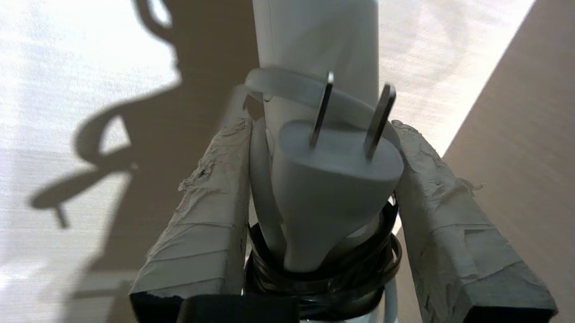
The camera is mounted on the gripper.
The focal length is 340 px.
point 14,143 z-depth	14.8 centimeters.
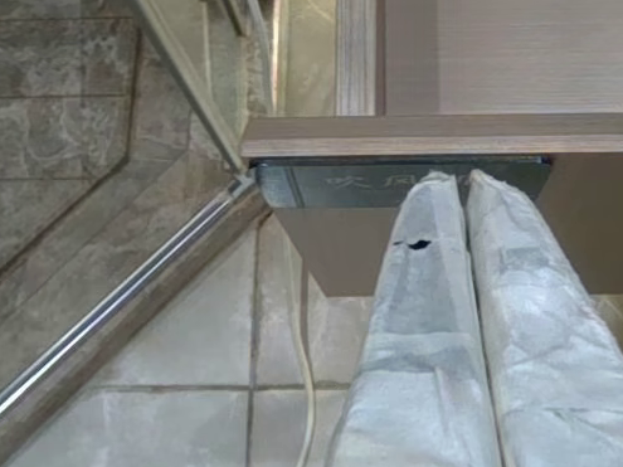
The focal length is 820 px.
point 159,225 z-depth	69.0 centimeters.
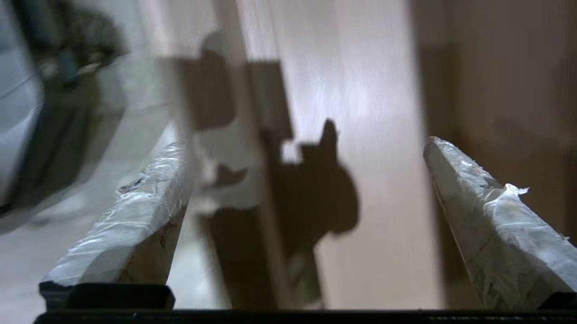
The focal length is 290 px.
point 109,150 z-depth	55.3 centimeters.
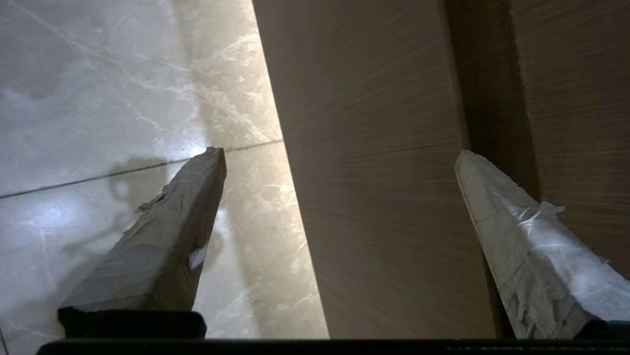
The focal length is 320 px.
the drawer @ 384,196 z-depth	22.5 centimeters.
